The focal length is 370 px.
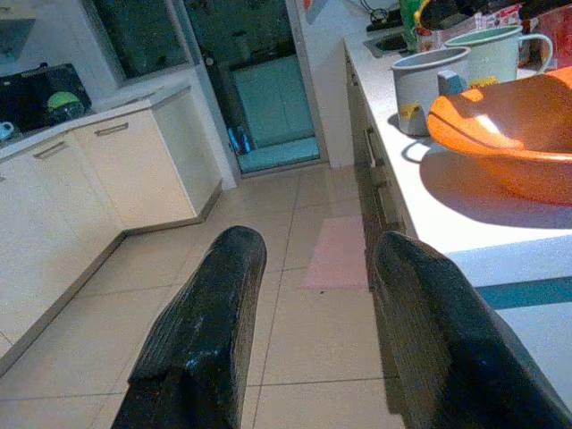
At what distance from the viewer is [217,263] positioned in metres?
0.07

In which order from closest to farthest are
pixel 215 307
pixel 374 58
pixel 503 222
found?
pixel 215 307, pixel 503 222, pixel 374 58

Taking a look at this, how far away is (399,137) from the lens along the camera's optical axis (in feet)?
1.42

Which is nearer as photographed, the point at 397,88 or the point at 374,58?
the point at 397,88

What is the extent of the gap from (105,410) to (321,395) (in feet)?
2.15

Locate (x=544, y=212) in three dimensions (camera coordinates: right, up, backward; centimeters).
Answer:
(16.9, 0.2, -23.9)

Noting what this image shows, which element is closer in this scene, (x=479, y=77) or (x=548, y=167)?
(x=548, y=167)

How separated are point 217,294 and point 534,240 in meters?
0.22

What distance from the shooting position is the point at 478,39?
17.94 inches

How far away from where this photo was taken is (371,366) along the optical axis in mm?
987

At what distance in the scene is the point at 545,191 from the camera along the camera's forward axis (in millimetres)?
217

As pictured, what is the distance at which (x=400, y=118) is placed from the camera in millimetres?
431

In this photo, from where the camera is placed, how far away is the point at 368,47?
1.15 meters

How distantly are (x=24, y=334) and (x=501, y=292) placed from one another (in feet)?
5.53

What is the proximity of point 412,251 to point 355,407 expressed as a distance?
96.1cm

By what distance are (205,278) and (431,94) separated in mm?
389

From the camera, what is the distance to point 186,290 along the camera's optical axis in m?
0.07

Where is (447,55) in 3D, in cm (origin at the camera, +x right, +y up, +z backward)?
(18.3, 18.4, -41.6)

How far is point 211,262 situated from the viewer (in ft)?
0.24

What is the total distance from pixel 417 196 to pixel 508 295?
104mm

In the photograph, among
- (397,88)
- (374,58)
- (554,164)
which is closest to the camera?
(554,164)

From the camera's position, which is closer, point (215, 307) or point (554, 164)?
point (215, 307)

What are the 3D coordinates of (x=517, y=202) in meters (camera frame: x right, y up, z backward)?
(0.163, 0.009, -0.256)
